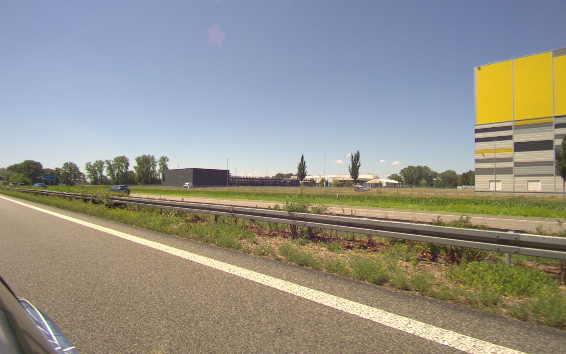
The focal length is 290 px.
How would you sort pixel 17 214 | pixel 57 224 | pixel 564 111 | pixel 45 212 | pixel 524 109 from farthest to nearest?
pixel 524 109
pixel 564 111
pixel 45 212
pixel 17 214
pixel 57 224

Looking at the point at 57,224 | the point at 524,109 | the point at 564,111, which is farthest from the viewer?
the point at 524,109

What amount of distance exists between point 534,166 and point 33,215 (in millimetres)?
77581

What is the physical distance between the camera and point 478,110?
6586 cm

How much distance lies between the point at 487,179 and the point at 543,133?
12.8 meters

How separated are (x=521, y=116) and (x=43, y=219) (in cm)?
7840

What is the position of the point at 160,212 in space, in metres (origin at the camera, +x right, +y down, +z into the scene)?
(-5.36, 1.62, 13.30)

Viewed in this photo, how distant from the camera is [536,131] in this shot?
59030mm

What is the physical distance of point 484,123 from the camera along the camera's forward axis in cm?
6500

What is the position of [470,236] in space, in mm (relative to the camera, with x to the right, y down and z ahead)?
(3134, 958, 4802)

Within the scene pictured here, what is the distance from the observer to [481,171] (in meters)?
65.0

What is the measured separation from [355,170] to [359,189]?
11.2 m

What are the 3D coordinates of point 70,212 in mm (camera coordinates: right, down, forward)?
(-10213, 1741, 14416)

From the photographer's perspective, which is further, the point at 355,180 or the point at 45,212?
the point at 355,180

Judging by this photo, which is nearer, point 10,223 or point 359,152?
point 10,223

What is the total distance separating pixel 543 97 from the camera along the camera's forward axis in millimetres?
58612

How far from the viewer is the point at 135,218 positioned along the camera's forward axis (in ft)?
36.2

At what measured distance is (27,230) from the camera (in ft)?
29.6

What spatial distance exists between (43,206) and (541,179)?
77967 millimetres

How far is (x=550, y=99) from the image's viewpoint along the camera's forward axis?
57.9 meters

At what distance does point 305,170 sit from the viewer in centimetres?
7576

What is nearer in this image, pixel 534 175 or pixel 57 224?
pixel 57 224

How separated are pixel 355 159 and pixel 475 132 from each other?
2746cm
